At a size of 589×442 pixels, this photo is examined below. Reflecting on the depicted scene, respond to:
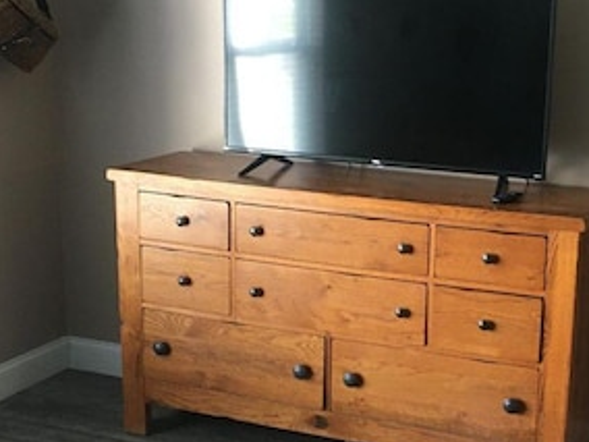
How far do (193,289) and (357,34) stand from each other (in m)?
0.93

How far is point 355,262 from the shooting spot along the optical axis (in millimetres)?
3130

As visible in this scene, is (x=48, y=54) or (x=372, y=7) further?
(x=48, y=54)

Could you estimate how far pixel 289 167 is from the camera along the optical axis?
3493mm

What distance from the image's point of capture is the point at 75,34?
398 centimetres

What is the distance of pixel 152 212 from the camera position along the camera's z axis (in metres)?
3.44

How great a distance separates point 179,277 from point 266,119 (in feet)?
1.83

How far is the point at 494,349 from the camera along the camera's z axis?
2978mm

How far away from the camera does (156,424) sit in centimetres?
367

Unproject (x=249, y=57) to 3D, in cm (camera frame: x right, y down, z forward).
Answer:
(-13, -50, 340)

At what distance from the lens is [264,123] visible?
3.41m

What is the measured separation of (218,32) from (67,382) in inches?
55.2

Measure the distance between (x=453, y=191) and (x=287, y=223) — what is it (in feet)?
1.62

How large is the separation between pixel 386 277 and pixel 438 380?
0.33 metres

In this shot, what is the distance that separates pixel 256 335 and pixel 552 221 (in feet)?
3.33

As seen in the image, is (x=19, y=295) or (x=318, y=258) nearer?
(x=318, y=258)

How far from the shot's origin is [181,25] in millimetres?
3776

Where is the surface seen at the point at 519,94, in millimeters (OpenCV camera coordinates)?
(627, -354, 3012)

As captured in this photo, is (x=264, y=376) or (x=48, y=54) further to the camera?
(x=48, y=54)

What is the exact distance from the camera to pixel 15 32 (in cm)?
363

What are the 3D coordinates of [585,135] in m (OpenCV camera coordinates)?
(0.86, -0.25, 3.19)
